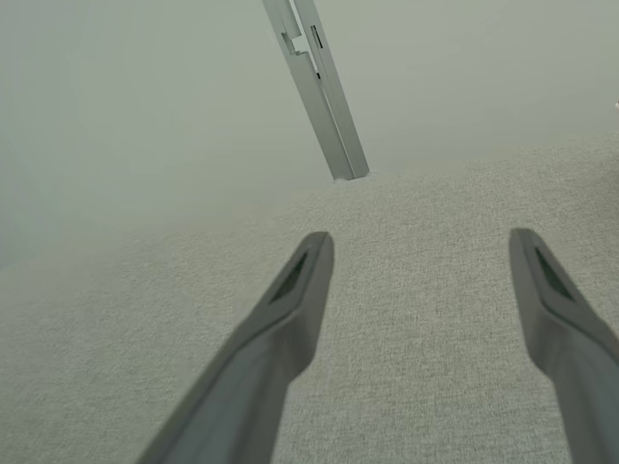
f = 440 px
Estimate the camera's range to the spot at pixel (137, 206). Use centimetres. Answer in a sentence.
Relative to the camera, the spot at pixel (137, 206) sits at a depth of 98.2 cm.

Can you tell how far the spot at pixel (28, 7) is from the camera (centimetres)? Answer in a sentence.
The spot at pixel (28, 7) lies at roughly 80.5 cm from the camera.

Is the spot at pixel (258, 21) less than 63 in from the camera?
yes

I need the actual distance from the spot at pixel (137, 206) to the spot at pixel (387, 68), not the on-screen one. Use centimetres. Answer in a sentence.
The distance of the spot at pixel (137, 206) from the spot at pixel (387, 68) is about 59.0 cm.

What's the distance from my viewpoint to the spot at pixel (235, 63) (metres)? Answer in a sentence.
The distance between the lens and the spot at pixel (235, 63) is 0.759 m.

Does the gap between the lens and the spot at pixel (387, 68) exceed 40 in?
no

